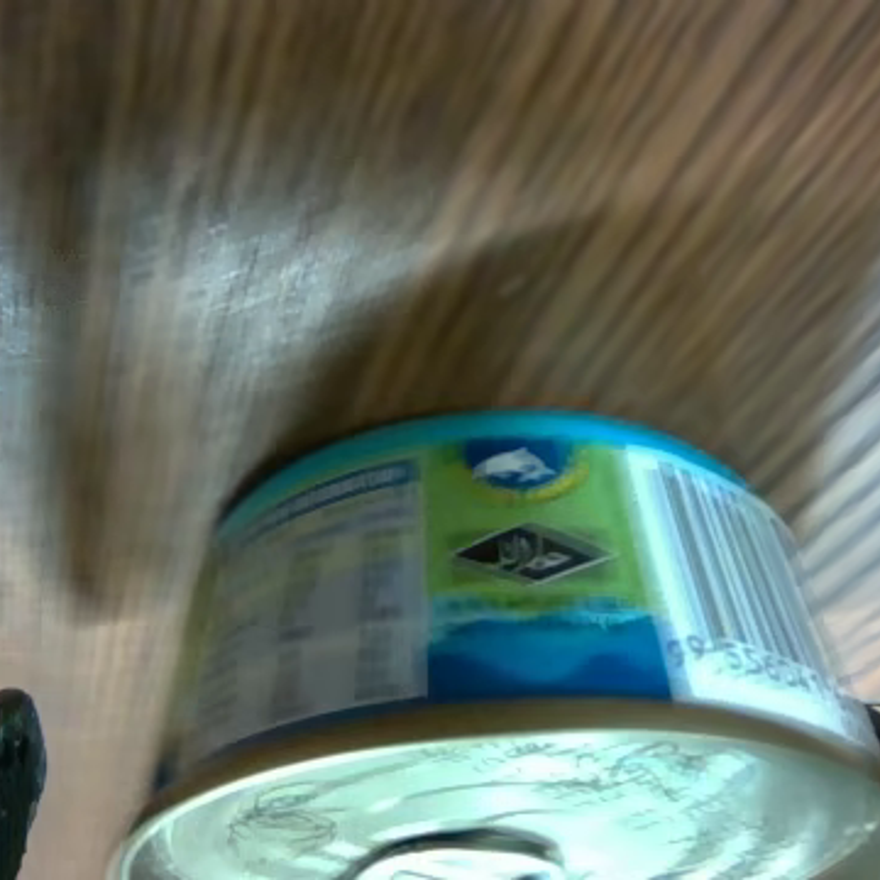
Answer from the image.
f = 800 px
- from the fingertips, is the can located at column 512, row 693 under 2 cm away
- no
